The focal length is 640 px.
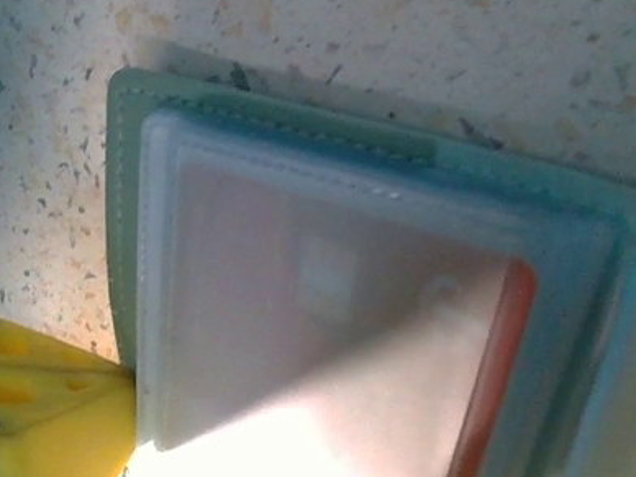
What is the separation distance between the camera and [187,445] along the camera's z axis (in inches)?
4.74

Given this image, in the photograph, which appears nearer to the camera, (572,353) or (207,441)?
(572,353)

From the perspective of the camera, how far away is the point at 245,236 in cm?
9.8

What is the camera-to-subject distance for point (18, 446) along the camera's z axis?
98mm

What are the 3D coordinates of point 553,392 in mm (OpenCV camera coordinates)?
(31, 20, 86)

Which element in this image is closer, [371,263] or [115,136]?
[371,263]

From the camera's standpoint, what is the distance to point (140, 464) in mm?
132

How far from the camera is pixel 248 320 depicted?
10.2 cm

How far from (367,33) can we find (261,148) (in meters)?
0.022

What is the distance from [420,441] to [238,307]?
0.035 m

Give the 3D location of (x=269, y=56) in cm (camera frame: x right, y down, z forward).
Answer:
(-0.8, -2.8, 10.2)

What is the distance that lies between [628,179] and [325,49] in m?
0.045

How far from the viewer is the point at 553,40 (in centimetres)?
8.1

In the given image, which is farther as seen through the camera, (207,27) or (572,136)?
(207,27)

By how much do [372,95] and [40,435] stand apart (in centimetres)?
7.7

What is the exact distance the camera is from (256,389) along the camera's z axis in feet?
0.348

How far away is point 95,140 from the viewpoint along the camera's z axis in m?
0.127

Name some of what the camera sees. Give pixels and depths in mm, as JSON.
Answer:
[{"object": "card holder", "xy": [404, 310], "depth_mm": 88}]
